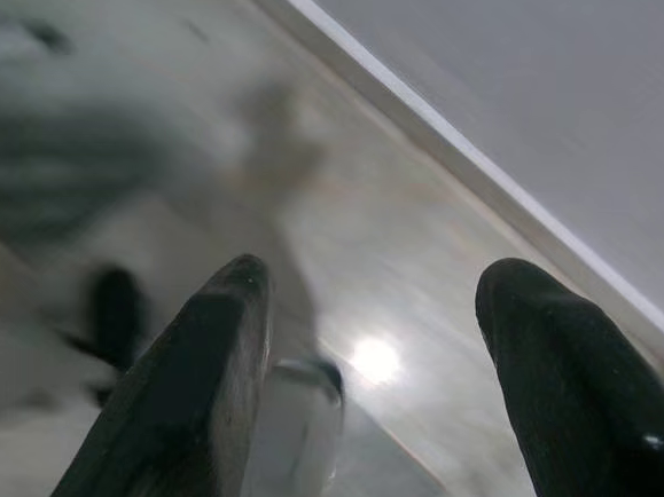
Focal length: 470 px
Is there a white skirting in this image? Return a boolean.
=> True
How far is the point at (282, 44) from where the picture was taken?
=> 0.637 m.
